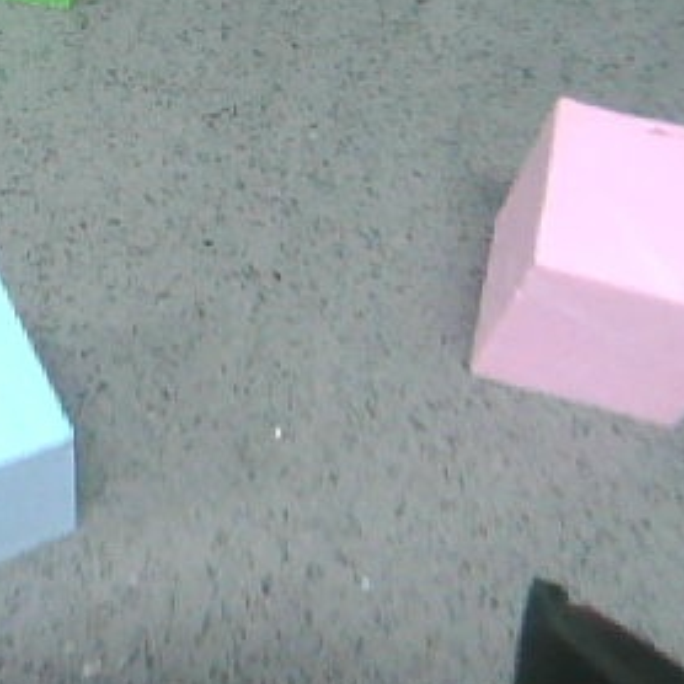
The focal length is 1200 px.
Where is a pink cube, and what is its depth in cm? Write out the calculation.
Pixel: (628, 291)
Edge pixels: (601, 407), (671, 127)
Size in the image = sqrt((671 - 601)^2 + (407 - 127)^2) = 289 px
Real size: about 8.1 cm
Depth = focal length * real size / size in the image = 1200 * 8.1 / 289 = 33.6 cm
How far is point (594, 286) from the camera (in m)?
0.32
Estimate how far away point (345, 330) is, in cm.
37.3
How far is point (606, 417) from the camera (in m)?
0.36
